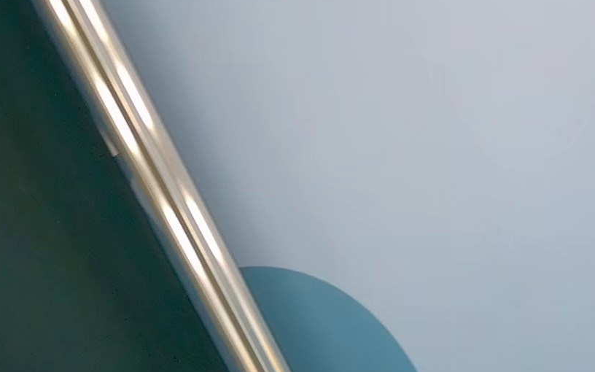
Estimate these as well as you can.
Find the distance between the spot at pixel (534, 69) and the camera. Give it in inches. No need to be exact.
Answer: 13
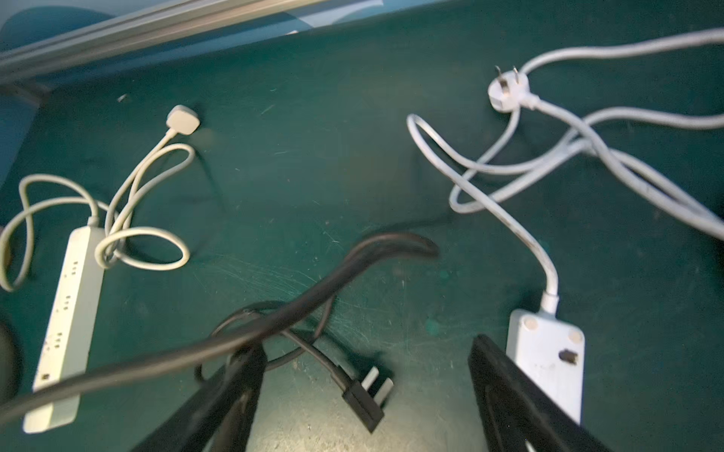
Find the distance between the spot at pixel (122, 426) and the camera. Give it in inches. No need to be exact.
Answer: 11
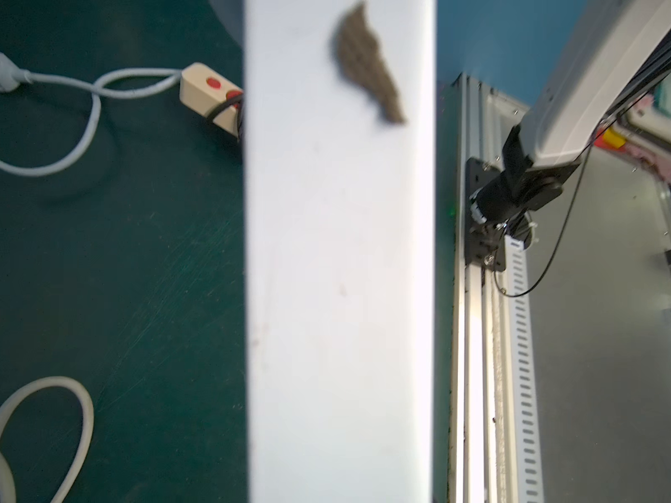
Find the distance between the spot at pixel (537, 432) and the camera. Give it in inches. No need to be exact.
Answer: 14
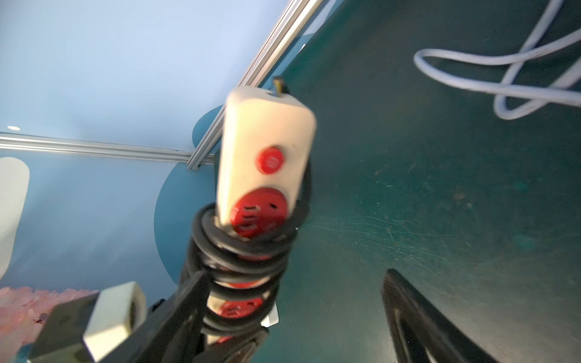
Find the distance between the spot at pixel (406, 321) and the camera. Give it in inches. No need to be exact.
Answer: 3
